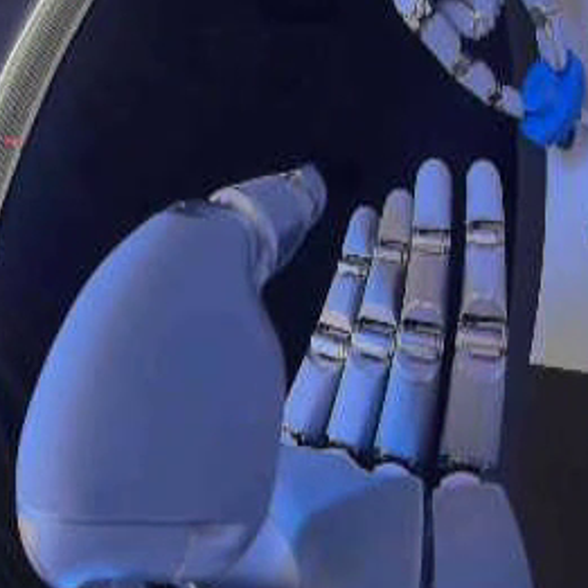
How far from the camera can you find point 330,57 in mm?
860

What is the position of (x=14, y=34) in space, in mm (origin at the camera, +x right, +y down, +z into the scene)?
(-1270, -942, 824)

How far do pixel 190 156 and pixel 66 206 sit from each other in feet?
1.625

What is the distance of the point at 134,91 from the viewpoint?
0.937m

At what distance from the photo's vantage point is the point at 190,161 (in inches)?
33.69

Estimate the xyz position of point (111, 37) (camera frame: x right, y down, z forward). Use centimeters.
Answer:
(-80.5, -92.0, 102.5)

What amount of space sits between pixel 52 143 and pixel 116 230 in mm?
548

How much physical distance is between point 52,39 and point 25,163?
556 millimetres

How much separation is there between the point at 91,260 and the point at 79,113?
1.817 ft

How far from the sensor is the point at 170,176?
853 millimetres

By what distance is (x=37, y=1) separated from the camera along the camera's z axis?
0.883m

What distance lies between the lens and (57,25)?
994 millimetres

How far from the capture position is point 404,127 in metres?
0.787

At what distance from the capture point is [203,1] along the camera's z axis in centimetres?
98.8
